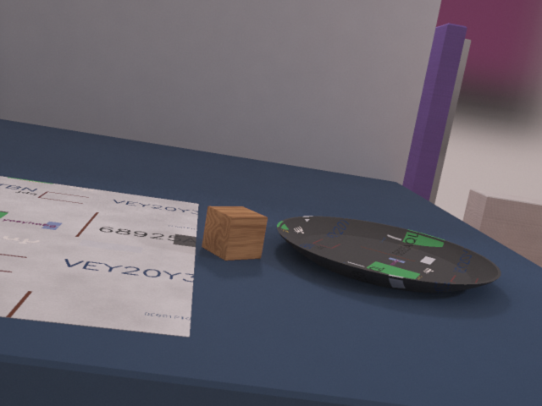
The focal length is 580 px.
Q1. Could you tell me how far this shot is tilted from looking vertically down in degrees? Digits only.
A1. 80

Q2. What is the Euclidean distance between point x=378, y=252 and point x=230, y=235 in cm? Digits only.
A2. 14.1

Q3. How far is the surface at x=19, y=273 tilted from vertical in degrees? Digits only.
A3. 90

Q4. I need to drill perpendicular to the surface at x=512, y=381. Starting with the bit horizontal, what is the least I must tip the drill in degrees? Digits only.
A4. 90

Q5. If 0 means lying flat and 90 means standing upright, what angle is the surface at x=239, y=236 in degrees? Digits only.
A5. 90

